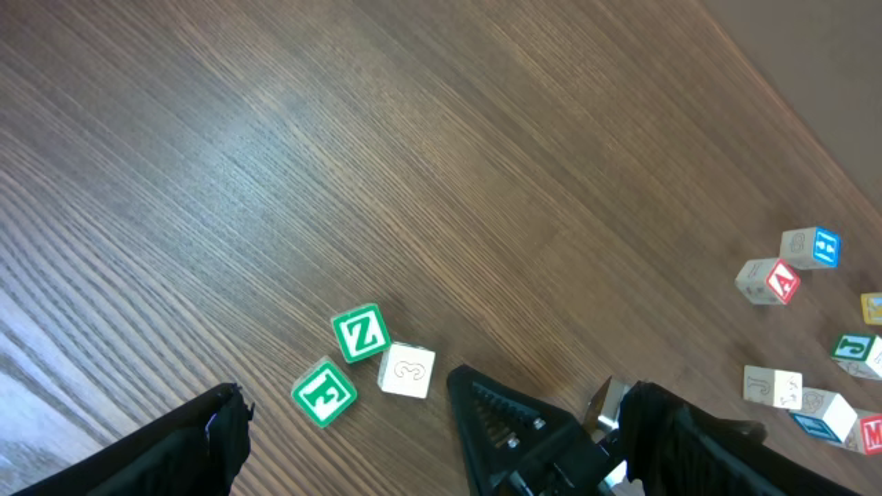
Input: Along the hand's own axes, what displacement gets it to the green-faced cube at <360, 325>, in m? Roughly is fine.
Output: left 0.05 m, then down 0.09 m, then forward 0.16 m
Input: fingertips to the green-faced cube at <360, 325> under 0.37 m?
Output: yes
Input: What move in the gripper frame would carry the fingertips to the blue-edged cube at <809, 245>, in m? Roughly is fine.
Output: right 0.32 m, then down 0.10 m, then forward 0.28 m
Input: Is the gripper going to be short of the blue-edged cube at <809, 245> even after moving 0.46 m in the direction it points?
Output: no
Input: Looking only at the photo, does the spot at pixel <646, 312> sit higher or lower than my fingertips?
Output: higher
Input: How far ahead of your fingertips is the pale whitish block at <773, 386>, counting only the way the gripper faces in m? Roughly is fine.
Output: 0.21 m
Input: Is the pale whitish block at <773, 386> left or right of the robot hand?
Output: right
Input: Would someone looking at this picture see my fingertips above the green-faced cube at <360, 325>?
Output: no
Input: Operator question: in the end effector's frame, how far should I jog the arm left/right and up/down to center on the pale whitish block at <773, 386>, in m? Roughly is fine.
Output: right 0.27 m, then down 0.19 m
